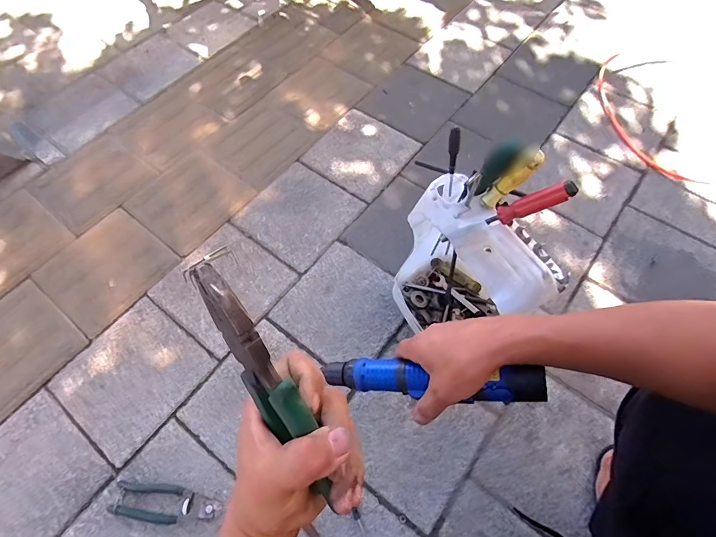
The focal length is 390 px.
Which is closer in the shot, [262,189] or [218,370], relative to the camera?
[218,370]

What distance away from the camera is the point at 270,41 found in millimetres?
1265

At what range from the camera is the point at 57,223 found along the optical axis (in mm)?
954

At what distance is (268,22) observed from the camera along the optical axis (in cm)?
130.2

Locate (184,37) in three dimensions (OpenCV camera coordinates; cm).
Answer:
(-56.8, -75.8, 127.6)

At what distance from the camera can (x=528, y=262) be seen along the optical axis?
50.1 cm

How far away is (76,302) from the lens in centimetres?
85.5

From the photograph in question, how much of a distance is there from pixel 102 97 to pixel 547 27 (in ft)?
4.514

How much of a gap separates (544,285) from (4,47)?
173.0 centimetres

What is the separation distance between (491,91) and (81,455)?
4.309 ft

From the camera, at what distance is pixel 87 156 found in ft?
3.439

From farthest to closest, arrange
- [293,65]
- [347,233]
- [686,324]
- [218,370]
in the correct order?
[293,65]
[347,233]
[218,370]
[686,324]

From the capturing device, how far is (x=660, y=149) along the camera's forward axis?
3.317 feet

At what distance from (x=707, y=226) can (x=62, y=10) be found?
204.6cm

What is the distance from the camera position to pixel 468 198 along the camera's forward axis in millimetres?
565

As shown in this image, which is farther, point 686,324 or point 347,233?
point 347,233

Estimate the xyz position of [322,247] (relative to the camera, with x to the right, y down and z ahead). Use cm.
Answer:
(-8.3, -5.0, 91.5)

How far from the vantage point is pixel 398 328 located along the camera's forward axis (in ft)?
2.682

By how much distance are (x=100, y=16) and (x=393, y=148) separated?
1.153 m

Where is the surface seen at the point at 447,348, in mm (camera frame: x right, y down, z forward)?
(94, 84, 410)

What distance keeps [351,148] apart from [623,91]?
0.799 metres

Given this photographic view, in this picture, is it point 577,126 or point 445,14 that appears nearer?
point 577,126

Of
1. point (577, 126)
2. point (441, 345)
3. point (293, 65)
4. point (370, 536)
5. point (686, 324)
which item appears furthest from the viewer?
point (293, 65)
